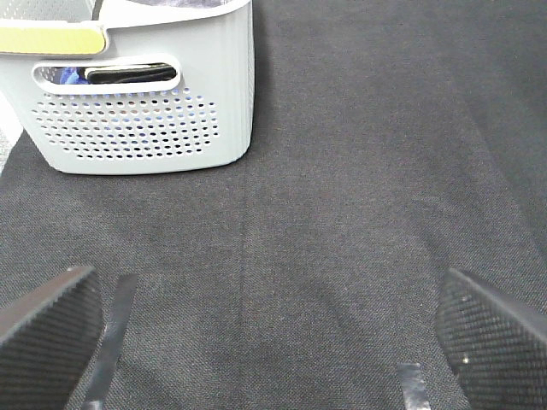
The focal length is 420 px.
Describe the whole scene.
A light grey plastic basket with a yellow piece on its rim sits at the upper left on a dark woven fabric surface. Some items are partly visible inside it, including something blue and something black. The rest of the fabric is mostly empty, and two ribbed gripper fingers reach in from the lower corners.
Of the two, the spot at (382, 47) and the spot at (312, 336), which is closest to the camera?
The spot at (312, 336)
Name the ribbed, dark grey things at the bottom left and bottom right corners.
Gripper fingers
Between the yellow strip @ (52, 38) and the spot at (321, 237), which is at greater depth?
The spot at (321, 237)
How far away from the viewer does the spot at (399, 174) sit?
448 mm
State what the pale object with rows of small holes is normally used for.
It is normally used for storing and carrying loose items.
Based on this photo, what's the distance between the spot at (312, 336) and the yellow strip @ (52, 38)?
308 mm
